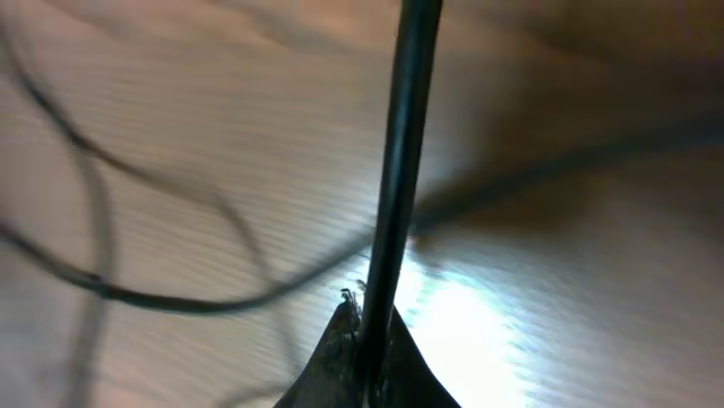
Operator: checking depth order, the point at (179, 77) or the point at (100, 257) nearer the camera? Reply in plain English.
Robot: The point at (179, 77), it seems.
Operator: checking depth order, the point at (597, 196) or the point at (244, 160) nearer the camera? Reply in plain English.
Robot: The point at (597, 196), it seems.
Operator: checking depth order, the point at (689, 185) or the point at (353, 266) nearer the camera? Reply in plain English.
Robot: The point at (689, 185), it seems.
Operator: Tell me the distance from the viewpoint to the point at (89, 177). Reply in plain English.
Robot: 18.0 centimetres.
